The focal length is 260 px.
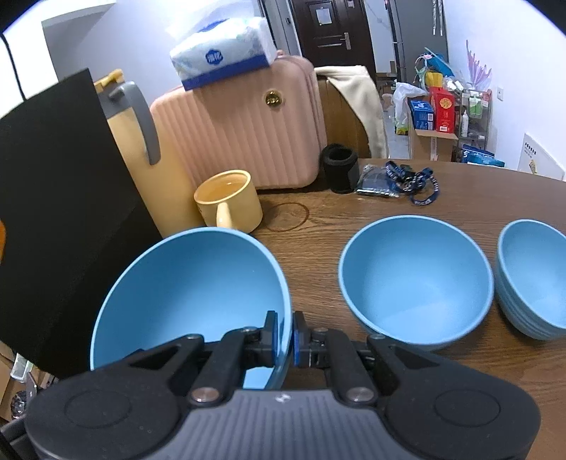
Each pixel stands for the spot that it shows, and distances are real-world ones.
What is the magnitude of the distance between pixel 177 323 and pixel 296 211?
0.292 meters

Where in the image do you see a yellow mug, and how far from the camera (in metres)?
(230, 202), 0.368 metres

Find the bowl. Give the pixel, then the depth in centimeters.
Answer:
(191, 287), 19.6 centimeters

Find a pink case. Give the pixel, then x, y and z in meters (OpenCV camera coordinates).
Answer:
[241, 131], at (-0.072, -0.204, 0.398)

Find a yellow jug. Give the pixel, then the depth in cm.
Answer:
[142,152], 30.1 cm

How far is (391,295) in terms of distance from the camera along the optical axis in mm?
275

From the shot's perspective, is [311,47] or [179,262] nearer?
[179,262]

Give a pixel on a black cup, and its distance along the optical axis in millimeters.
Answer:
(340, 166), 404 millimeters

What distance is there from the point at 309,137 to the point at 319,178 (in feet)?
0.367

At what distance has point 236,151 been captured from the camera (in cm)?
42.9

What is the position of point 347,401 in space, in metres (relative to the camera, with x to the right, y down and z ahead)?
(0.015, 0.034, 0.053)

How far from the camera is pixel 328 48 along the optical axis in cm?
338.7

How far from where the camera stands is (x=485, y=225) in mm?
320

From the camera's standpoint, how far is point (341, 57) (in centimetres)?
345.5

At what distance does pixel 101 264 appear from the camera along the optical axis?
253 mm

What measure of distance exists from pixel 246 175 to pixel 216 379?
380 millimetres

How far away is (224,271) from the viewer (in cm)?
19.0

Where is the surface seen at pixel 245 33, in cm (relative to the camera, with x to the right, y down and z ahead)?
(-5.3, -29.8, 25.8)

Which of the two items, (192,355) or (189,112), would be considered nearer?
(192,355)

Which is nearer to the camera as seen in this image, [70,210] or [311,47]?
[70,210]

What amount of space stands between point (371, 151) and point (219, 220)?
47.2 centimetres

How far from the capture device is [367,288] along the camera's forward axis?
27.2 cm
